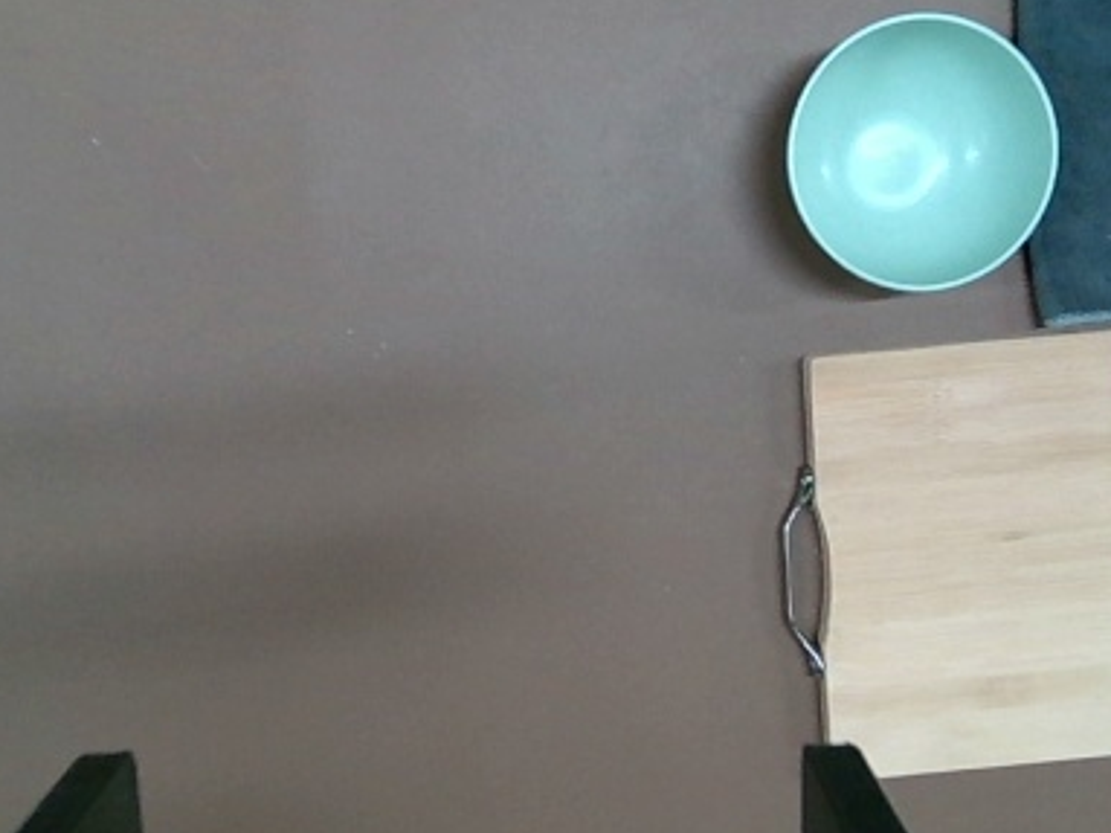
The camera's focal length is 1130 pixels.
<question>Does the green bowl surpass 6cm in width?
1) Yes
2) No</question>
<answer>1</answer>
